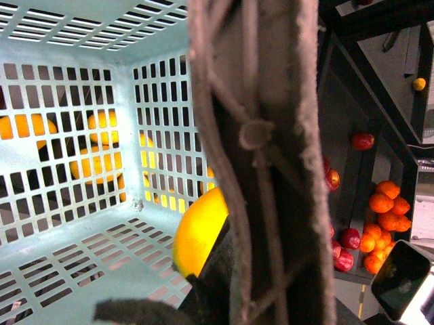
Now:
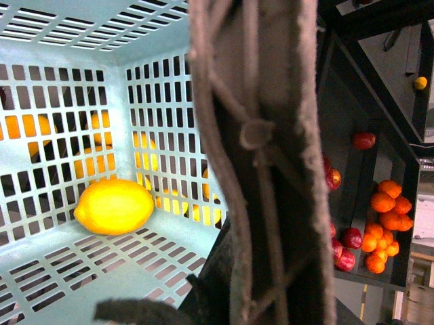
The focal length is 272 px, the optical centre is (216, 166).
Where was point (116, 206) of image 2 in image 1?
moved
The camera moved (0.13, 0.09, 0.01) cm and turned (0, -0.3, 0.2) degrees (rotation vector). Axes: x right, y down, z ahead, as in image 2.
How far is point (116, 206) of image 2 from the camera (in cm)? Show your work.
In image 1: it moved, so can't triangulate
Depth ≈ 29.2 cm
